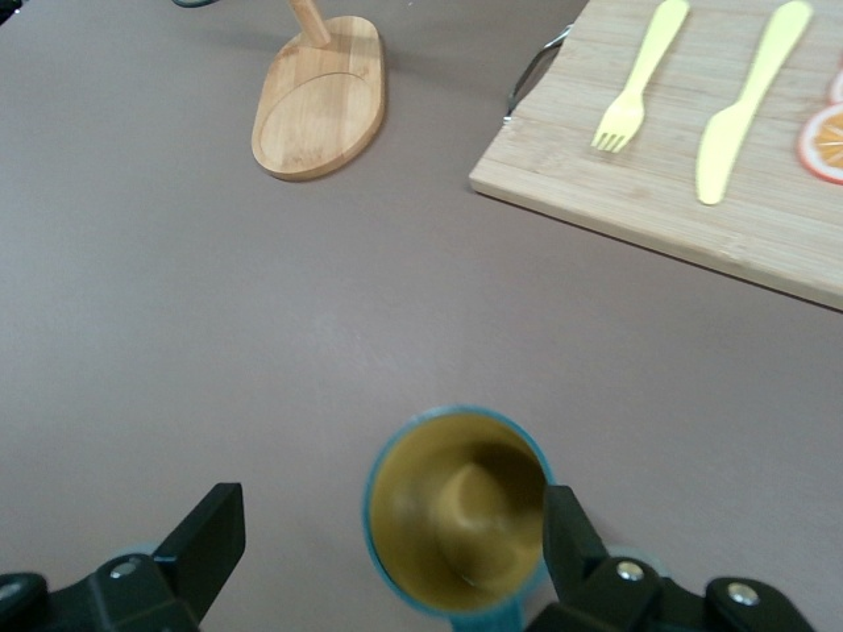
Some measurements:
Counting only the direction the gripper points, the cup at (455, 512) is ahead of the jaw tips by 10.7cm.
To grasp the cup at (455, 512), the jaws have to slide right.
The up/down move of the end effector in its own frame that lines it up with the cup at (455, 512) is 5.1cm down.
